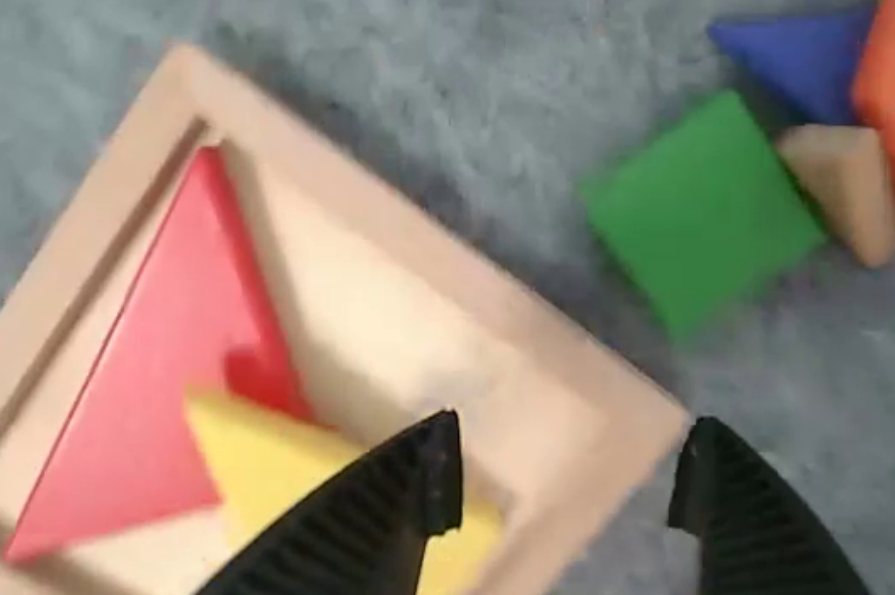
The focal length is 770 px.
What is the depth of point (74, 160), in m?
0.15
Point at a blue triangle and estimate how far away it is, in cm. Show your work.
Pixel: (797, 53)
Edge pixels: (791, 16), (806, 121)
Apparent span = √((806 - 791)² + (121 - 16)²) = 106 px
Physical span ≈ 2.0 cm
Distance = focal length · physical span / apparent span = 770 · 2.0 / 106 = 14.5 cm
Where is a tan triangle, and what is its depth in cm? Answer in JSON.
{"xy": [846, 189], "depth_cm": 13.6}
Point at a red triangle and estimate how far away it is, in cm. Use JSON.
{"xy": [140, 402], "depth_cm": 15.3}
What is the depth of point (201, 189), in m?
0.14
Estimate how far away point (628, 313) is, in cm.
16.3
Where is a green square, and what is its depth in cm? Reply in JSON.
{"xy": [701, 213], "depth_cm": 14.8}
